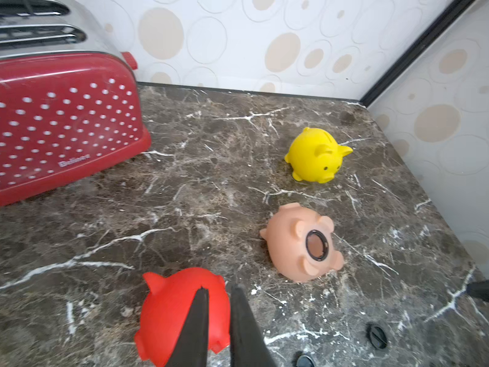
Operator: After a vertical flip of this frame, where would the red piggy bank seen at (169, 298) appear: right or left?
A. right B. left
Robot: B
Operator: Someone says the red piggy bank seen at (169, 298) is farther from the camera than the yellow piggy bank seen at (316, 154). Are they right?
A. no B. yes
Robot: A
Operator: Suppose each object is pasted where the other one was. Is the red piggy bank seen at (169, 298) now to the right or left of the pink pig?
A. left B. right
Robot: B
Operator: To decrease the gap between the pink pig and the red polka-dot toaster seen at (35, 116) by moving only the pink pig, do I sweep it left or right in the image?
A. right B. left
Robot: B
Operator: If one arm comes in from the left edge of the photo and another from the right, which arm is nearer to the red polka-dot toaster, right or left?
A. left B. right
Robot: A
